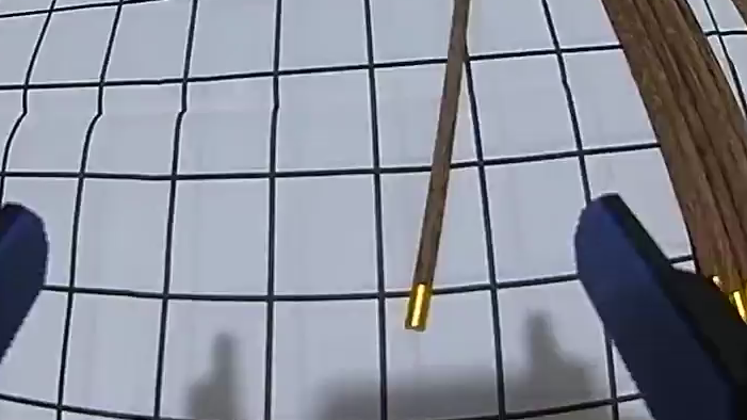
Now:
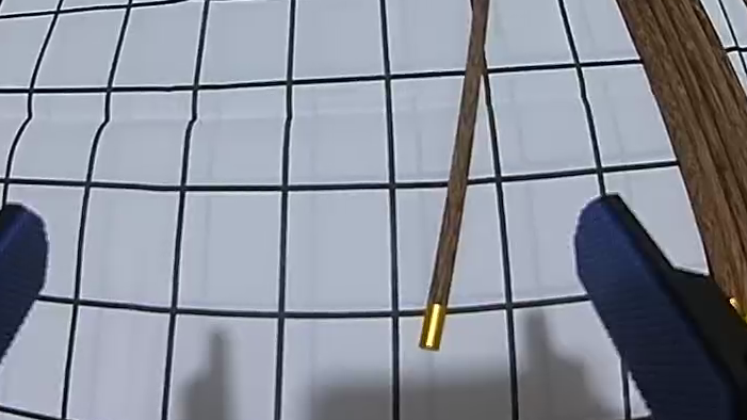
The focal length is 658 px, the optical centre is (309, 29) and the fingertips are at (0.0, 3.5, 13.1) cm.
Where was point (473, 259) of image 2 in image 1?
[457, 241]
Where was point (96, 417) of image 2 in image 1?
[92, 401]
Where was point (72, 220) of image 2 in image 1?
[67, 210]
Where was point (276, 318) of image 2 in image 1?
[265, 301]
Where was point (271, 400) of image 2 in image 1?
[261, 380]
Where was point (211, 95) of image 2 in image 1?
[200, 87]
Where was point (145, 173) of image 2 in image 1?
[137, 163]
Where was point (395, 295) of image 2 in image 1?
[381, 277]
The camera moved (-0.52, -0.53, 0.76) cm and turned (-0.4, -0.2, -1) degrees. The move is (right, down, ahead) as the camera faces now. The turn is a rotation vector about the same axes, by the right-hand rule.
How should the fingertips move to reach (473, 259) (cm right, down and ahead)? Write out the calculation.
Match in image 1: (457, 241)
Lens distortion: too large to triangulate
Depth by eye ≈ 21.8 cm
Right of the camera ≈ 5.8 cm
Down from the camera ≈ 8.2 cm
From the fingertips = (right, down, depth) - fingertips = (5.8, 8.2, 21.8) - (0.0, 3.5, 13.1) = (5.8, 4.7, 8.7) cm
Would the fingertips close on that exact spot? no
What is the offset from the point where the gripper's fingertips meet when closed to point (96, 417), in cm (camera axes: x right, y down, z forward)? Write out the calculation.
Match in image 1: (92, 401)
Lens distortion: too large to triangulate
Depth by eye ≈ 19.8 cm
Right of the camera ≈ -7.7 cm
Down from the camera ≈ 14.0 cm
From the fingertips = (right, down, depth) - fingertips = (-7.7, 14.0, 19.8) - (0.0, 3.5, 13.1) = (-7.7, 10.5, 6.7) cm
Would the fingertips close on that exact spot? no
